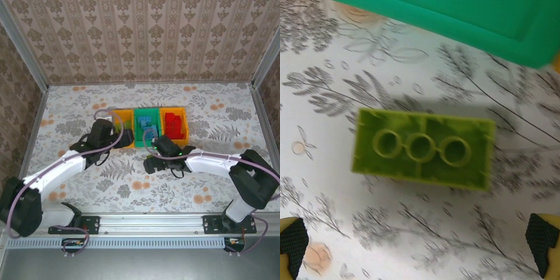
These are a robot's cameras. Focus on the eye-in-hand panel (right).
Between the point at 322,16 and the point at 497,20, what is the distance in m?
0.11

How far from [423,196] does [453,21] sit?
8.7 centimetres

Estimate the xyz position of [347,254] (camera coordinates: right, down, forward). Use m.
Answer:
(-0.042, 0.066, 0.130)

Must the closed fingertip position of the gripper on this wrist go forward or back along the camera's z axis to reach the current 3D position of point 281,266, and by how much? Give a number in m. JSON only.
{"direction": "back", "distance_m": 0.017}

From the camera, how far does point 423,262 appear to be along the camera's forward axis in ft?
0.41

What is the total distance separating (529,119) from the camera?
120 millimetres

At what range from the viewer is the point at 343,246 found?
13.0 cm

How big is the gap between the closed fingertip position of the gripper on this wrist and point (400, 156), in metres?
0.03

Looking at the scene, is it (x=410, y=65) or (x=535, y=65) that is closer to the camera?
(x=535, y=65)

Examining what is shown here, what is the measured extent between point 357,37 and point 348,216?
0.350 ft

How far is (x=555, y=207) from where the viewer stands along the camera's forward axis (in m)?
0.12

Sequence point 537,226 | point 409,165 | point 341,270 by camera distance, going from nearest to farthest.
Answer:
point 537,226
point 409,165
point 341,270

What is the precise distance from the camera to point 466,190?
12.2 centimetres

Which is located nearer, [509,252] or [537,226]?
[537,226]

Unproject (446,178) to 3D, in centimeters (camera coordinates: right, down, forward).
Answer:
(1.2, 1.8, 10.5)

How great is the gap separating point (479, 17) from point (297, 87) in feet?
0.37

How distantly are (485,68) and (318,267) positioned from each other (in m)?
0.15

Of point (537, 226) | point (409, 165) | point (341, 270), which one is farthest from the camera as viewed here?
point (341, 270)

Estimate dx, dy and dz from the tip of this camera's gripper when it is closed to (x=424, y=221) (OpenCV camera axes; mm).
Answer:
(4, 9, 31)

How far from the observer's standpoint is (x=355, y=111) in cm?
13.4

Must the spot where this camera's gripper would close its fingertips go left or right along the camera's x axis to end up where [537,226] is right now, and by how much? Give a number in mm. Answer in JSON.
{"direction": "right", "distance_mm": 47}

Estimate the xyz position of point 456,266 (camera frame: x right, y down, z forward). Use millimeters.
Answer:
(19, 68, 121)

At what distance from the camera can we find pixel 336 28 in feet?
0.45

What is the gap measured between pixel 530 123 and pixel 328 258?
137mm

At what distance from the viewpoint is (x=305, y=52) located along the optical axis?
0.461 feet

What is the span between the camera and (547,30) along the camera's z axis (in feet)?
0.27
